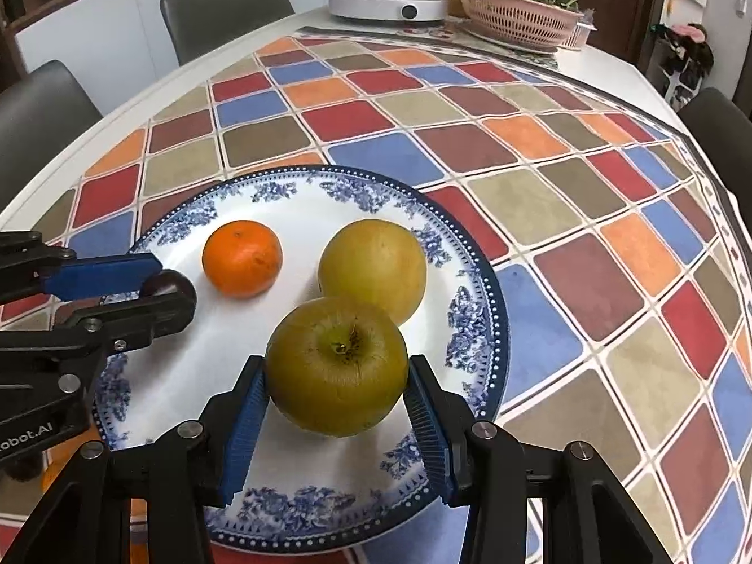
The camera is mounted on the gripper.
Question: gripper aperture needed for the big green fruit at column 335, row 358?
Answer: 4.4cm

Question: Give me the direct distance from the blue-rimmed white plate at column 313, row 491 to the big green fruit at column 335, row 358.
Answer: 6.1cm

